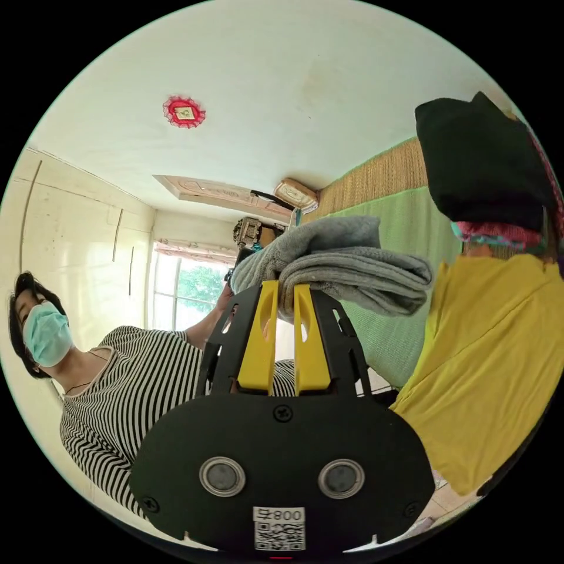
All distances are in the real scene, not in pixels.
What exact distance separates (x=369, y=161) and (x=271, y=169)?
0.767 meters

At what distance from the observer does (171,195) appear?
2.015 m

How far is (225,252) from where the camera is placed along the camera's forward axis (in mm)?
3324

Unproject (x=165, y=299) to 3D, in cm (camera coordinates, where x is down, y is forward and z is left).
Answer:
(31.9, 334.3, 284.1)

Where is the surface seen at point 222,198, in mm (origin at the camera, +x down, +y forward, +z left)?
(-1330, 2171, 933)

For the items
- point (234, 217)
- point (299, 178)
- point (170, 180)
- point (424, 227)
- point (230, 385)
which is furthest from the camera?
point (234, 217)

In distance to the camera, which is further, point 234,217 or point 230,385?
point 234,217

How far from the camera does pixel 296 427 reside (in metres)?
0.040

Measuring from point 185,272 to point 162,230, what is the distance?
3.575 ft

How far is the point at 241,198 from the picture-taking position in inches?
82.01

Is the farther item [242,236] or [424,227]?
[242,236]

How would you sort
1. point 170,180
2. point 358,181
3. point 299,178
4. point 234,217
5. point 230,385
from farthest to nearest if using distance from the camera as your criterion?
1. point 234,217
2. point 170,180
3. point 299,178
4. point 358,181
5. point 230,385

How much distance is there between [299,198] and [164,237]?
3.095m

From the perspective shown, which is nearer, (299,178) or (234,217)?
(299,178)

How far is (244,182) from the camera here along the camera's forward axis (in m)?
1.451

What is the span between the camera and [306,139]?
764 mm

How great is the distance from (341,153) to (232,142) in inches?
29.61

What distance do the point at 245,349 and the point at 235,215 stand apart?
10.248ft

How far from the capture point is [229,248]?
3.374 metres

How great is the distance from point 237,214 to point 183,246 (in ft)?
4.679

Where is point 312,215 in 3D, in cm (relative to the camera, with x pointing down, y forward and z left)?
(-68.9, 150.3, -27.4)

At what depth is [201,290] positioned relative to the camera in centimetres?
355.7

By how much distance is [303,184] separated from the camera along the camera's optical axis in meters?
1.283
